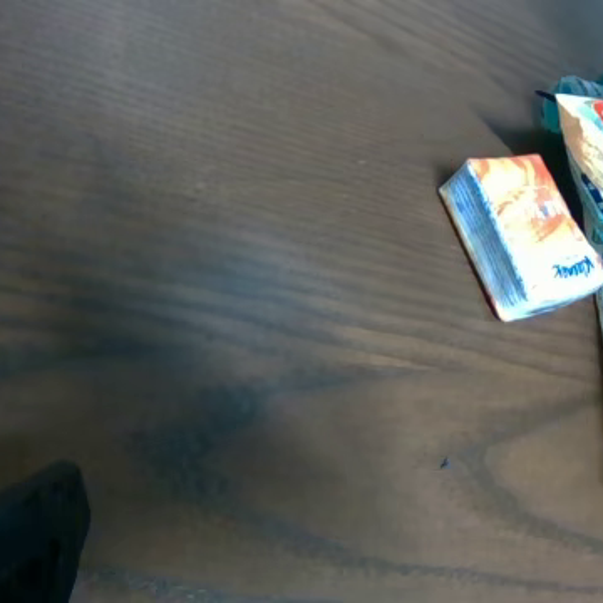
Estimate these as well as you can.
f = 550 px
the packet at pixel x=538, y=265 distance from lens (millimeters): 235
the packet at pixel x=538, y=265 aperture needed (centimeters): 5
